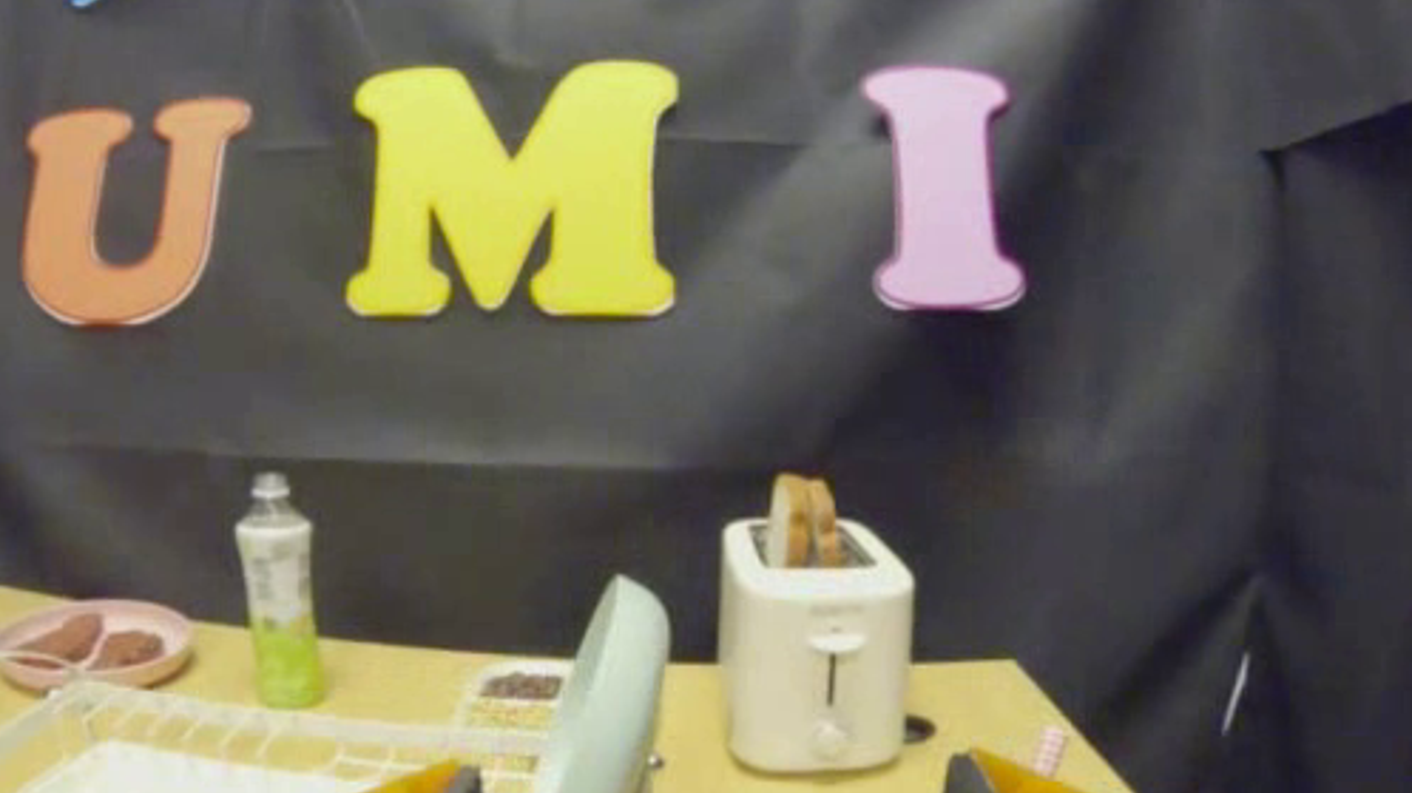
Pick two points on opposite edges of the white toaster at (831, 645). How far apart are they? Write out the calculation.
True size ~ 12.8 cm
Edges: (720, 645), (910, 645)
Size in the image = 910 - 720 = 190 px
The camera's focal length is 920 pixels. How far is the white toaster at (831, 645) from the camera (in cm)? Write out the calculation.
Depth = focal length * true size / size in the image = 920 * 12.8 / 190 = 62.0 cm
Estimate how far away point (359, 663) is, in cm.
76.7
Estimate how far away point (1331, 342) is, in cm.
83.5
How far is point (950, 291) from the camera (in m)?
0.94
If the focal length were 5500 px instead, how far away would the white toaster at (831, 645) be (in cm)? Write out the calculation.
Depth = focal length * true size / size in the image = 5500 * 12.8 / 190 = 370.5 cm
